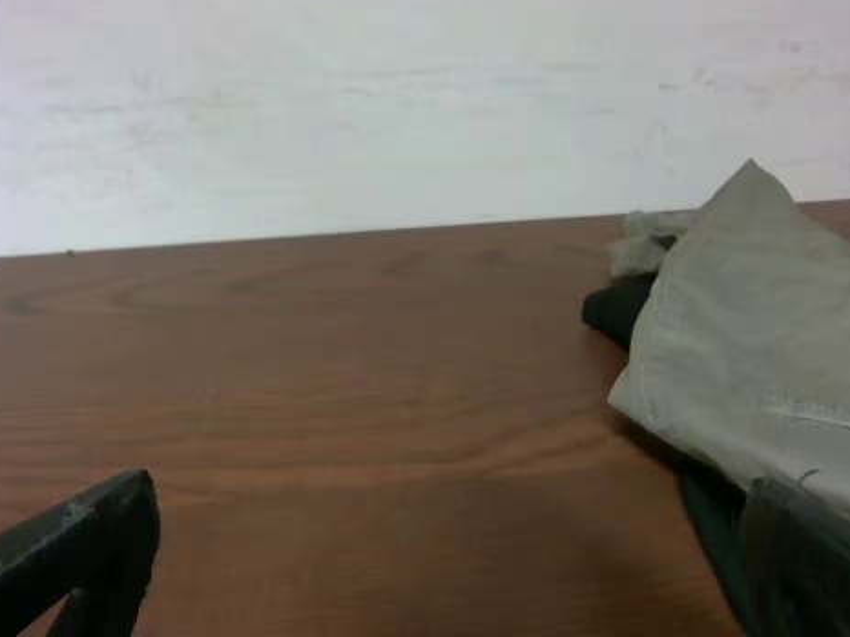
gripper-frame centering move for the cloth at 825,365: 18.1 centimeters right and 7.4 centimeters down
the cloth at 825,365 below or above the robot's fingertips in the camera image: above
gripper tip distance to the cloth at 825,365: 26.4 centimeters
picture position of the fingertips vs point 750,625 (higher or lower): higher
